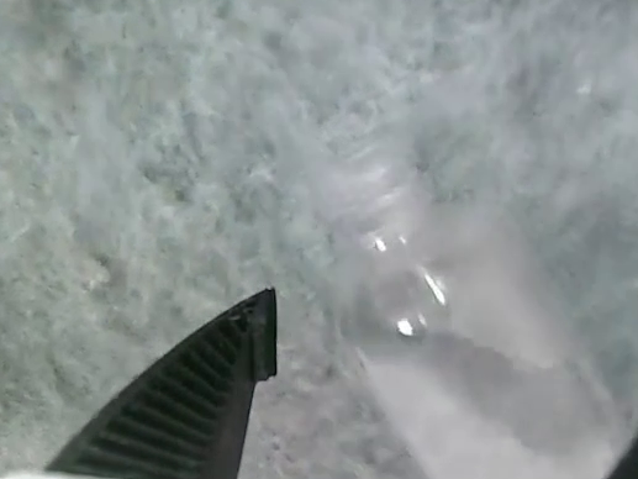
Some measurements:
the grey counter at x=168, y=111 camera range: 12.5 centimeters.
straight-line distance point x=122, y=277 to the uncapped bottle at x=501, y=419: 10.9 centimeters.
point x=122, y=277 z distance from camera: 15.3 centimeters.
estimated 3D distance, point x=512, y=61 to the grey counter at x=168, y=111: 7.4 centimeters.
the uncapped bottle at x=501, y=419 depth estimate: 15.0 centimeters.
